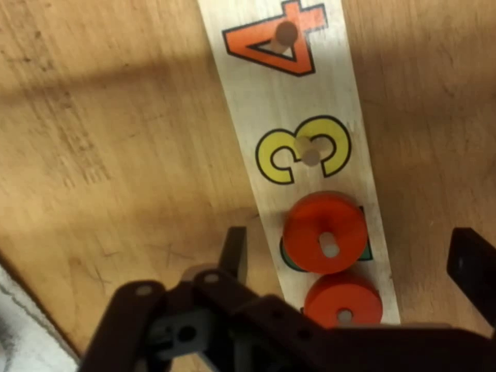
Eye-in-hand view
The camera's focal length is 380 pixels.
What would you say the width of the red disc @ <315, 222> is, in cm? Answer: Around 3.8 cm.
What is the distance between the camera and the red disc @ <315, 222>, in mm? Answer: Around 171 mm.
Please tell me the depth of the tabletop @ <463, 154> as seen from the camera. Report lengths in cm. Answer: Around 17.8 cm.
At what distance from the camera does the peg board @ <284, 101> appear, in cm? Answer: Around 16.7 cm.
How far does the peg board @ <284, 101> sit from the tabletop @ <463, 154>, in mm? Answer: Around 88 mm.
